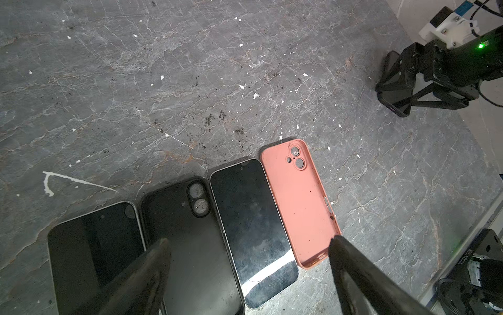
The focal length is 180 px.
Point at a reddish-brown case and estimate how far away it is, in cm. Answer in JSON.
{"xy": [308, 217], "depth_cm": 24.3}
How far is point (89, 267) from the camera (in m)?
0.165
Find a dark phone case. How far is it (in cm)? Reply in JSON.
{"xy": [201, 289], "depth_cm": 18.6}
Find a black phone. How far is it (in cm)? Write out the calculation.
Location: (254, 229)
Endpoints: (227, 241), (282, 224)
Size in the image = sqrt((282 - 227)^2 + (241 - 224)^2) = 58 px
Real size ≈ 7.3 cm
Distance = focal length * real size / size in the image = 180 * 7.3 / 58 = 22.7 cm
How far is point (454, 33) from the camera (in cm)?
28.2
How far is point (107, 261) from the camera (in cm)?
16.9
